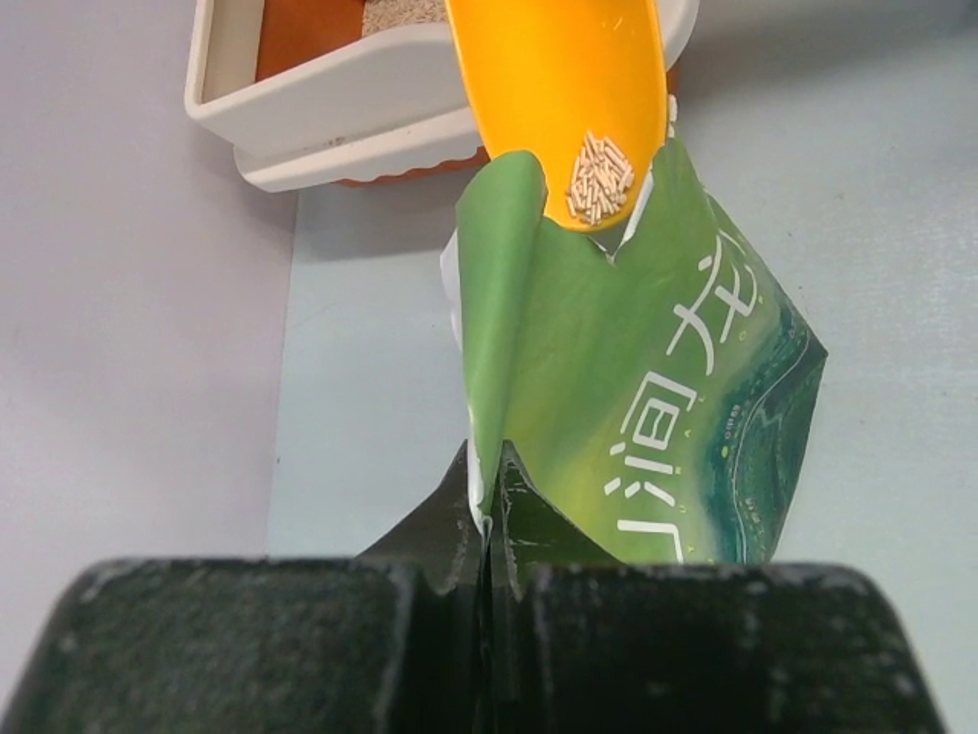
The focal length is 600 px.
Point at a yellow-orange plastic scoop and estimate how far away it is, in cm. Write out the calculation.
Position in the image: (555, 69)
Opposite edges: (474, 115), (667, 115)
Apparent size = 667 - 474 = 193 px
Real size ~ 6.0 cm
Depth = focal length * real size / apparent size = 600 * 6.0 / 193 = 18.7 cm
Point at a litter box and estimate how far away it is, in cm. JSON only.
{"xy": [317, 103], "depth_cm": 39.7}
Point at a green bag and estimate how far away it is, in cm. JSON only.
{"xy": [647, 375], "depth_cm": 18.7}
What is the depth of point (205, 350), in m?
0.534
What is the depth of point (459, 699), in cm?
6.0
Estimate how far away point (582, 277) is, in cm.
15.9
